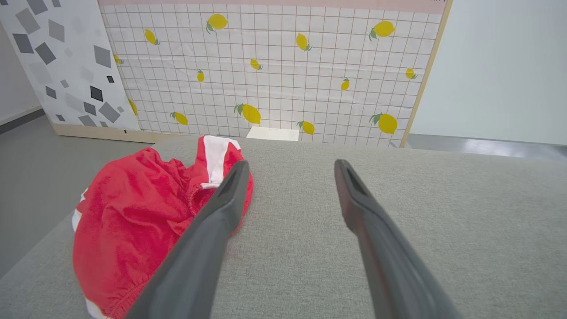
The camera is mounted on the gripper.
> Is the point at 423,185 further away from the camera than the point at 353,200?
yes
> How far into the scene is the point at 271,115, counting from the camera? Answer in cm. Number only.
94.7
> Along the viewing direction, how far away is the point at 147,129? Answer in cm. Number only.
107.0
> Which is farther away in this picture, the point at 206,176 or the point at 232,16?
point at 232,16
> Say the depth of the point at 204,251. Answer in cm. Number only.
6.4
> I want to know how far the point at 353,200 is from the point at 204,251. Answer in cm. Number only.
5.4
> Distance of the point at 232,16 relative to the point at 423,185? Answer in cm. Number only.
78.8
